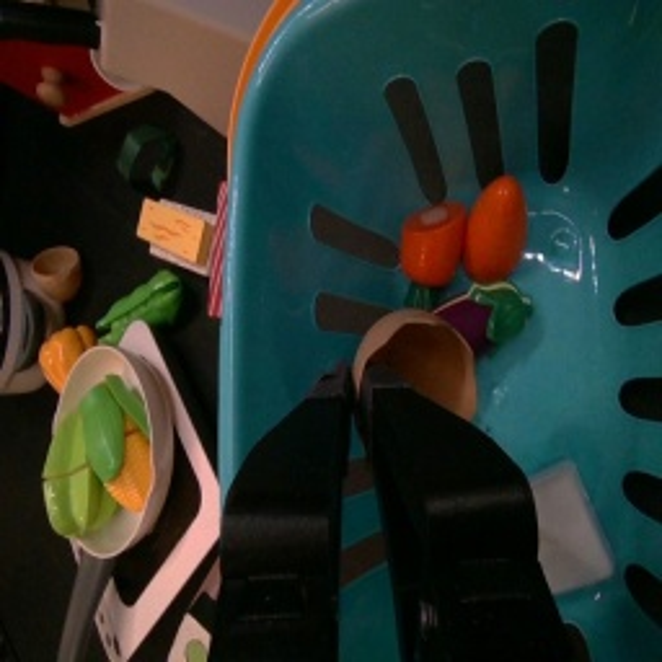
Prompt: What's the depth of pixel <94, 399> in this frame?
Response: 30.6 centimeters or so.

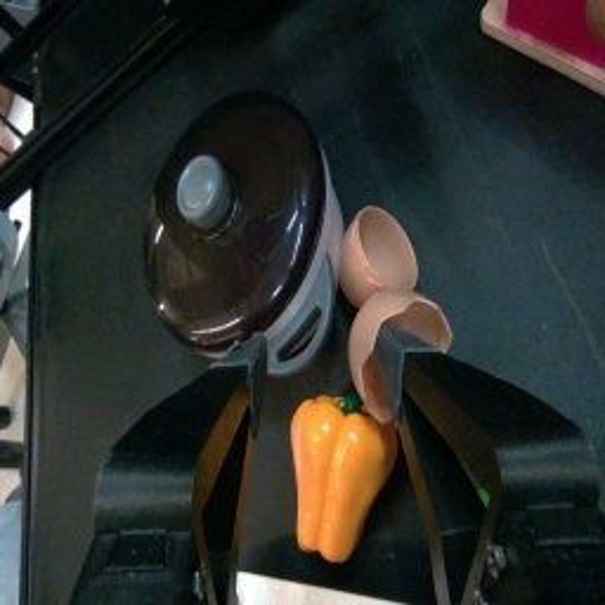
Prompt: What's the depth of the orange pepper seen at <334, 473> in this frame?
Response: 17.3 centimeters or so.

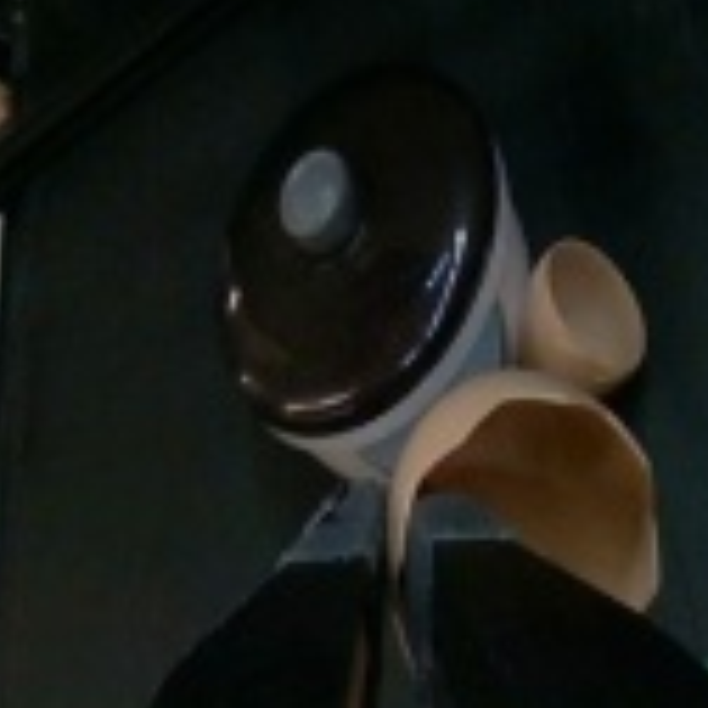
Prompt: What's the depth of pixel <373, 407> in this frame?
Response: 28.9 centimeters or so.

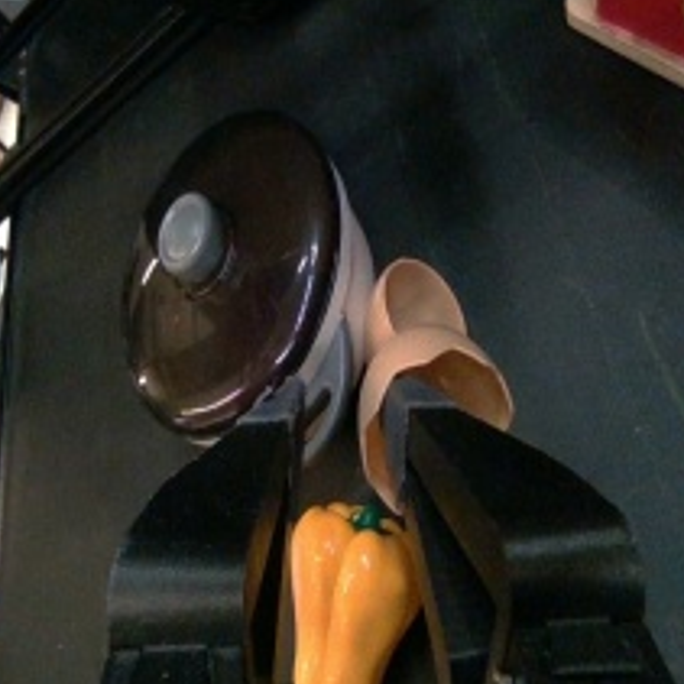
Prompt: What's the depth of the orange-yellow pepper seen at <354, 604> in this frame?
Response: 17.9 centimeters or so.

